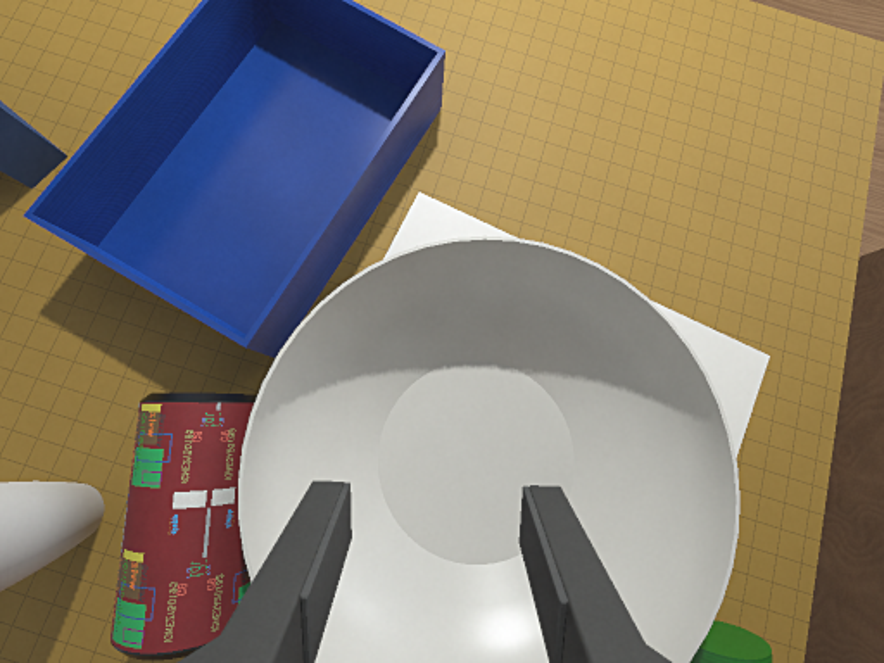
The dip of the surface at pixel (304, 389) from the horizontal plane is 56 deg.
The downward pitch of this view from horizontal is 79 deg.
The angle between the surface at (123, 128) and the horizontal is 90 deg.
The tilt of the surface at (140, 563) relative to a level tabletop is 18 deg.
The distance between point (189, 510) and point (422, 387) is 14 cm.
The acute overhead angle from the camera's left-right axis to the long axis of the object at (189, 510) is 90 deg.
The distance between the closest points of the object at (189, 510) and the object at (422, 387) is 1 cm.
